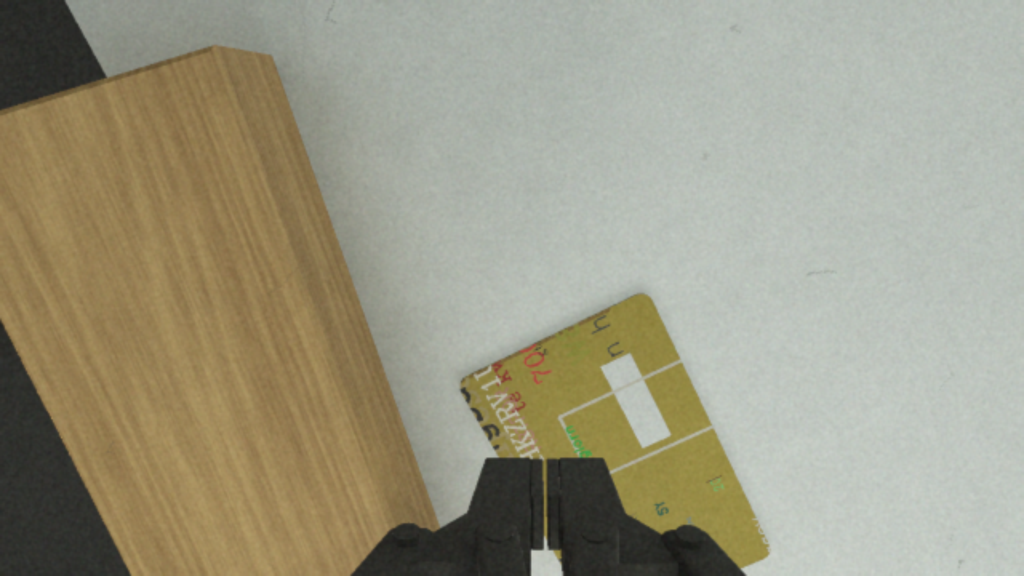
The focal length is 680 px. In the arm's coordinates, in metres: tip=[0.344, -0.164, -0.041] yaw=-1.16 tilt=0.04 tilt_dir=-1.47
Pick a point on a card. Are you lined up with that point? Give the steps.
Card: at (621, 418)
Spot straight below the gripper: (537, 407)
Offset right in the picture ≈ 0.022 m
Offset up in the picture ≈ -0.003 m
Picture right, in the arm's axes = (cos(yaw), sin(yaw)) = (cos(-1.16), sin(-1.16)) = (0.399, -0.917)
Picture up, in the arm's axes = (-sin(yaw), cos(yaw)) = (0.917, 0.399)
Move = offset right × picture right + offset up × picture up = 0.022 × (0.399, -0.917) + (-0.003) × (0.917, 0.399) = (0.006, -0.021) m
New position = tip + move = (0.344, -0.164) + (0.006, -0.021) = (0.350, -0.185) m
Distance to move = √(0.006² + (-0.021)²) = 0.022 m
Lined up (within 0.02 m)? 0.022 ≥ 0.02, so no
